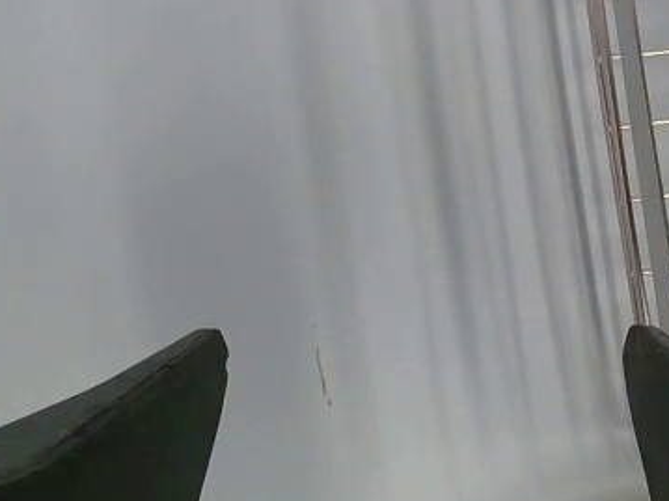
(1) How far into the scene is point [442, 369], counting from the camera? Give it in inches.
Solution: It's 12.0 inches away.
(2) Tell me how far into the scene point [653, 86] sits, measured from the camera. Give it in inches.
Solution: Close to 12.0 inches.
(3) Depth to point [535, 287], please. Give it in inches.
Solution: I'd estimate 12.0 inches.
